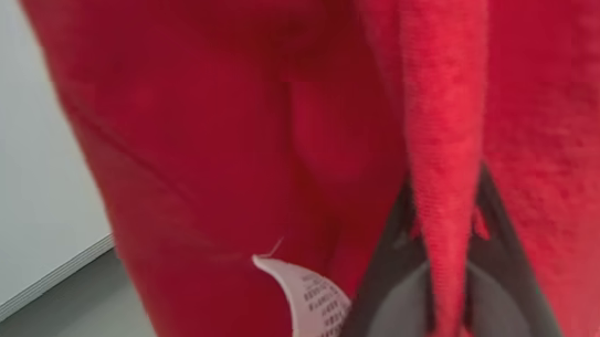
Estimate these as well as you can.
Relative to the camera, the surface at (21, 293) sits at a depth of 59.3 centimetres.
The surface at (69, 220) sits 58.2 centimetres from the camera.
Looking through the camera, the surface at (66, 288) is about 67.8 centimetres away.
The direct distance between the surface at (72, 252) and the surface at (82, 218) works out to 3.9 centimetres.
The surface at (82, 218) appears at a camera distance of 59.0 centimetres.
